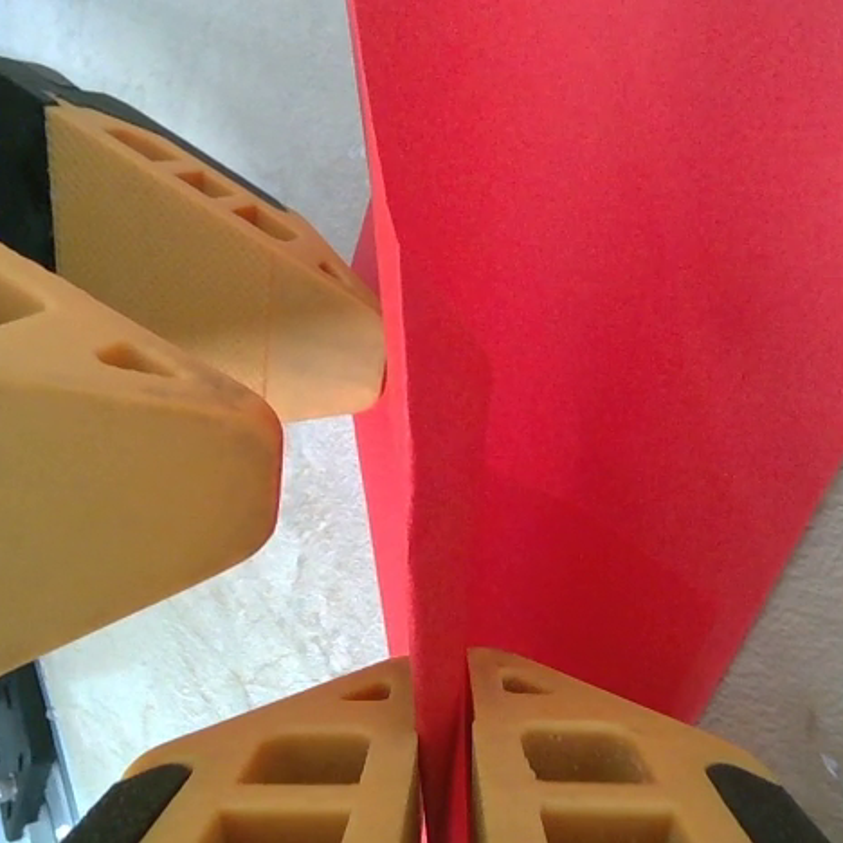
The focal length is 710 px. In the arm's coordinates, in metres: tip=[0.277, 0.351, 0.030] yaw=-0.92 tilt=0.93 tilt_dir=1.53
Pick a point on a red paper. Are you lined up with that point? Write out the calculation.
Red paper: pixel (670, 224)
Where the gripper would land if lowered vertically: (528, 662)
Offset right in the image ≈ 0.025 m
Offset up in the image ≈ 0.060 m
Image right, in the arm's axes = (cos(yaw), sin(yaw)) = (cos(-0.92), sin(-0.92)) = (0.606, -0.796)
Image up, in the arm's axes = (-sin(yaw), cos(yaw)) = (0.796, 0.606)
Move = offset right * image right + offset up * image up = 0.025 * (0.606, -0.796) + 0.060 * (0.796, 0.606) = (0.063, 0.016) m
New position = tip + move = (0.277, 0.351) + (0.063, 0.016) = (0.340, 0.367) m
Distance to move = sqrt(0.063^2 + 0.016^2) = 0.065 m
Lined up (within 0.02 m)? 0.065 >= 0.02, so no
